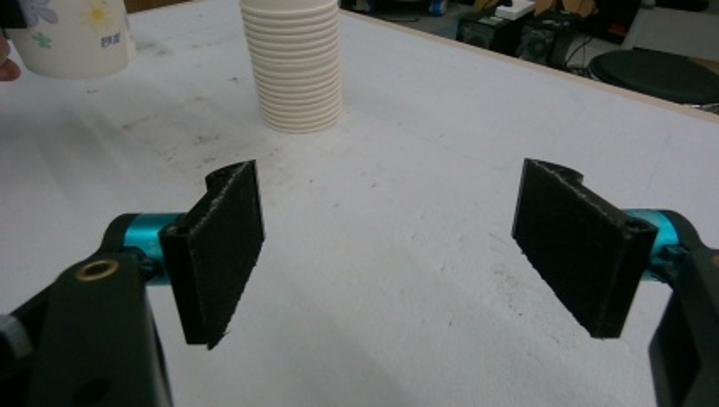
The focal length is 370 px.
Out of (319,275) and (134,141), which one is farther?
(134,141)

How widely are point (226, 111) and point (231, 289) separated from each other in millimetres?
286

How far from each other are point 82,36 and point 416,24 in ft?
8.565

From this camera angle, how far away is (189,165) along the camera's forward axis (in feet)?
0.903

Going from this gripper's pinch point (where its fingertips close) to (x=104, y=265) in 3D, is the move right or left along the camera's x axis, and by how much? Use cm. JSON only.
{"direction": "left", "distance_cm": 5.5}

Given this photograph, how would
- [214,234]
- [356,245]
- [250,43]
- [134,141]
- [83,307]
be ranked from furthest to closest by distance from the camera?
[134,141]
[250,43]
[356,245]
[214,234]
[83,307]

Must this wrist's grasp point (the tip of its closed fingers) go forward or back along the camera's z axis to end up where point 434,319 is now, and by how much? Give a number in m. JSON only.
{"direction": "forward", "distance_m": 0.070}

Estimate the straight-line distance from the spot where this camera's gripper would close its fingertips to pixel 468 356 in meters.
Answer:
0.095

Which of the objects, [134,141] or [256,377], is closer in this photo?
[256,377]

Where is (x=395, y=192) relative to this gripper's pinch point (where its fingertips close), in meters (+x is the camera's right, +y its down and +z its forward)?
(0.016, -0.014, 0.142)

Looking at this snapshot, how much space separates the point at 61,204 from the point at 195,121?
12.1 centimetres

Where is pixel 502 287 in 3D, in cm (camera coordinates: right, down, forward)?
(7.7, 4.5, 19.7)

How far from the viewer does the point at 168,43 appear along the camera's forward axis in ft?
1.518

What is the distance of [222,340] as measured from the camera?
0.571 feet

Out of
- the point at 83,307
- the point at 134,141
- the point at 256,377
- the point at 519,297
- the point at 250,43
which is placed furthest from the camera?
the point at 134,141

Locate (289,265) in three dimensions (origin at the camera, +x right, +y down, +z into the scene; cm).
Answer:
(-3.9, 3.5, 20.7)

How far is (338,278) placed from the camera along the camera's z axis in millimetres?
201

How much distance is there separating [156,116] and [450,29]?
8.101 feet

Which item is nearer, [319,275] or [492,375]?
[492,375]

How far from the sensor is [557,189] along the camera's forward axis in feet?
0.297

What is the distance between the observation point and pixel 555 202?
9.1 cm

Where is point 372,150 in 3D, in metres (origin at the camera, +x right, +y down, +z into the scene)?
(0.010, -0.042, 0.291)

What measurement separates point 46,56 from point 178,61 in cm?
23.9

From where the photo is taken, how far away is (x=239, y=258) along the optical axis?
0.092 meters

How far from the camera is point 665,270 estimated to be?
0.075 meters

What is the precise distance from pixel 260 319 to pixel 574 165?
249mm

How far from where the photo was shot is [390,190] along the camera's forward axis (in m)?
0.255
